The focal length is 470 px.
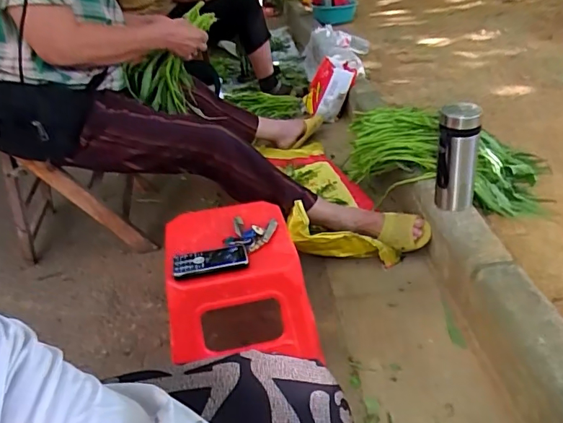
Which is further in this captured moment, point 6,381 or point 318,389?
point 318,389

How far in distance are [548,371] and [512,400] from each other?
0.376ft

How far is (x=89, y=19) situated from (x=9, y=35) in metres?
0.15

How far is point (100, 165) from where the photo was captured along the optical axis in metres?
1.02

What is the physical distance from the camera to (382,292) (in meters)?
1.09

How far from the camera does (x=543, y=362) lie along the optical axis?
711 mm

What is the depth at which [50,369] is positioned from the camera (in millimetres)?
287

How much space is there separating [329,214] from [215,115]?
528mm

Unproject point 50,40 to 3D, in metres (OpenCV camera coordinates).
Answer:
(-0.438, -0.325, 0.895)

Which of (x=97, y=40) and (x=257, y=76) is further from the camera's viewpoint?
(x=257, y=76)

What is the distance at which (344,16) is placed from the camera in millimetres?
2609

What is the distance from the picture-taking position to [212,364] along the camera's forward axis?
33.5cm

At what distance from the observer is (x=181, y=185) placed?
142.1 cm

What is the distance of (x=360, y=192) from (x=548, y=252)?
47.6cm

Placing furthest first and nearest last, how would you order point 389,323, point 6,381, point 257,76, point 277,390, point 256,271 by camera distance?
1. point 257,76
2. point 389,323
3. point 256,271
4. point 277,390
5. point 6,381

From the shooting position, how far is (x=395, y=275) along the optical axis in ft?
3.61

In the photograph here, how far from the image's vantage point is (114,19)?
3.262ft

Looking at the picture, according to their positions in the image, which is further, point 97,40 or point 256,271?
point 97,40

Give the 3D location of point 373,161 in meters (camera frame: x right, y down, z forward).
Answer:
(0.236, -0.128, 1.208)

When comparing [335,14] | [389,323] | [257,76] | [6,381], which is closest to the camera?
[6,381]

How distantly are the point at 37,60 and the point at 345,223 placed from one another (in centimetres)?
72.3

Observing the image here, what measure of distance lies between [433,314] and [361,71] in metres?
1.19

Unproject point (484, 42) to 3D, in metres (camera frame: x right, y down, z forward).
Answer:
(0.984, -0.814, 2.283)
